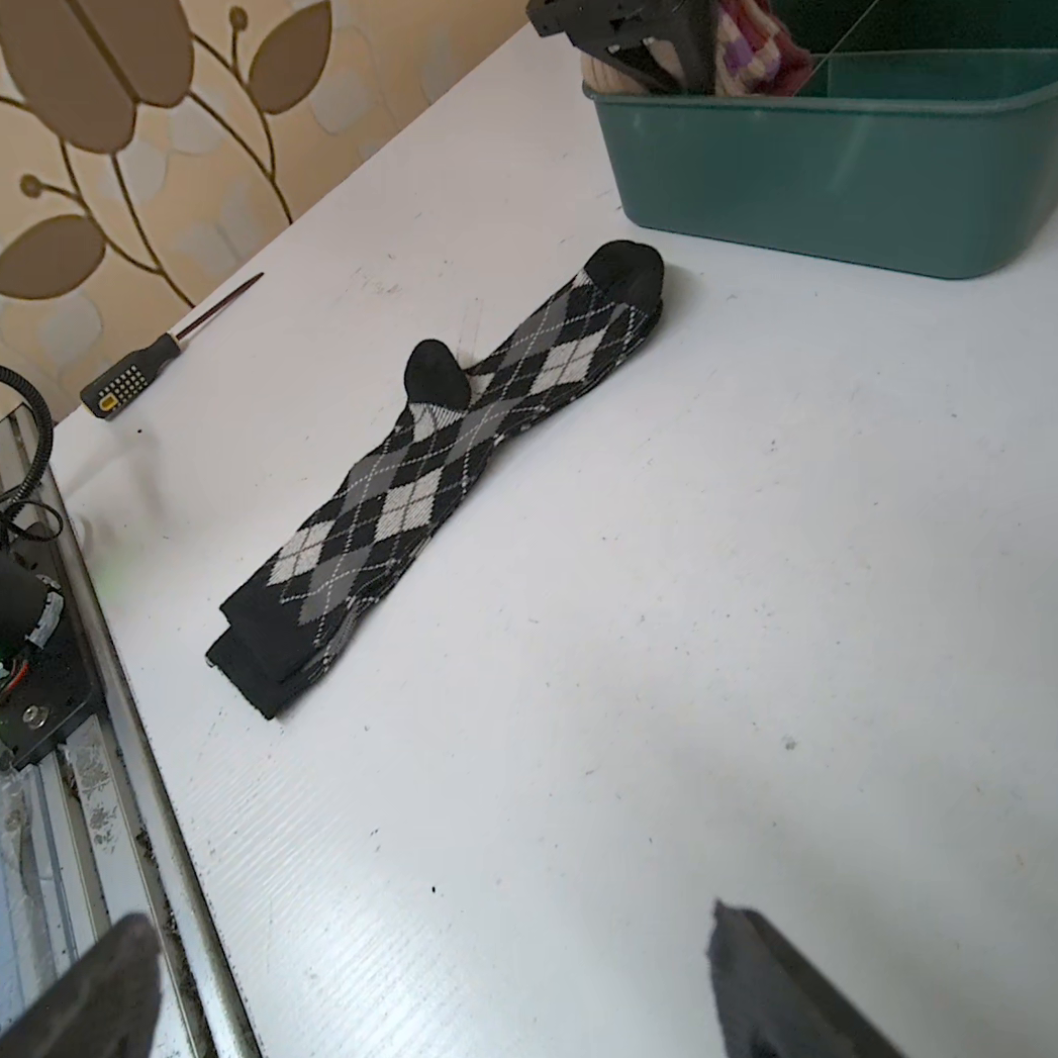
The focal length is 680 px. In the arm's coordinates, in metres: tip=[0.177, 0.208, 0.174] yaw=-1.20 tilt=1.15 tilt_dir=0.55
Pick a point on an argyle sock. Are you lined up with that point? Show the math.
Argyle sock: at (295, 609)
Spot straight below the gripper: (619, 1047)
Gap right in the image ≈ -0.140 m
Gap up in the image ≈ 0.186 m
Image right, in the arm's axes = (cos(yaw), sin(yaw)) = (cos(-1.20), sin(-1.20)) = (0.362, -0.932)
Image up, in the arm's axes = (-sin(yaw), cos(yaw)) = (0.932, 0.362)
Move = gap right × image right + gap up × image up = -0.140 × (0.362, -0.932) + 0.186 × (0.932, 0.362) = (0.123, 0.198) m
New position = tip + move = (0.177, 0.208) + (0.123, 0.198) = (0.300, 0.406) m
Length of the move = √(0.123² + 0.198²) = 0.233 m
Lined up (within 0.02 m)? 0.233 ≥ 0.02, so no
